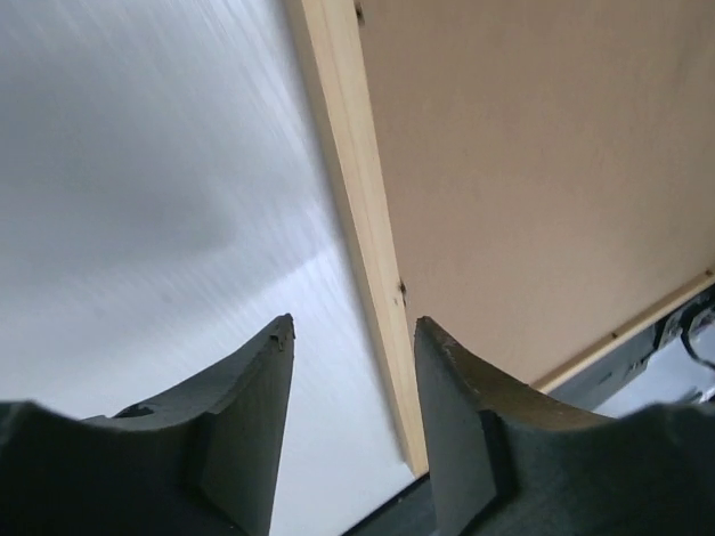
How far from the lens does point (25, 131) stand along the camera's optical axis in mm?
116

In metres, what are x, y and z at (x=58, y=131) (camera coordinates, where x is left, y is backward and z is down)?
(0.080, -0.119, -0.036)

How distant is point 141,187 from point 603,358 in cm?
42.3

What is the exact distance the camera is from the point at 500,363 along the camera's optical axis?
32.1 cm

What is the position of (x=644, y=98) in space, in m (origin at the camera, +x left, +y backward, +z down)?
(-0.141, -0.221, -0.083)

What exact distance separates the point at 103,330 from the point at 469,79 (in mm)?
161

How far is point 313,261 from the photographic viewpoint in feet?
0.61

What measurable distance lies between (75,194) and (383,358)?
16.5 cm

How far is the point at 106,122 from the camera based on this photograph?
0.402 ft

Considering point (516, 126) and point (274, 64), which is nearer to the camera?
point (274, 64)

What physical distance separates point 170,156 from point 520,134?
14.3 cm

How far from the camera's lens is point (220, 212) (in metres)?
0.15

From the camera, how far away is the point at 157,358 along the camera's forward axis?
0.583 feet

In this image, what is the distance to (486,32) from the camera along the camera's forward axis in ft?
0.52

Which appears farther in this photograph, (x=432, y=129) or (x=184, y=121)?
(x=432, y=129)

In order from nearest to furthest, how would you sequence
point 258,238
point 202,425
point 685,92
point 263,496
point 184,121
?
point 202,425
point 263,496
point 184,121
point 258,238
point 685,92

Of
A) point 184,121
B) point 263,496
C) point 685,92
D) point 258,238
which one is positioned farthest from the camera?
point 685,92

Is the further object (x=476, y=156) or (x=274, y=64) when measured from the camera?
(x=476, y=156)

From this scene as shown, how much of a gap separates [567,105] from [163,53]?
16.5cm

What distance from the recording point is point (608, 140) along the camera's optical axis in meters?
0.23

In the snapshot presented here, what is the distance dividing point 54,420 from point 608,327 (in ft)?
1.40

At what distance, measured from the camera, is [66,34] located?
0.357 ft

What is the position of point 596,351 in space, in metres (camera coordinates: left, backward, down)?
(-0.208, -0.391, 0.073)
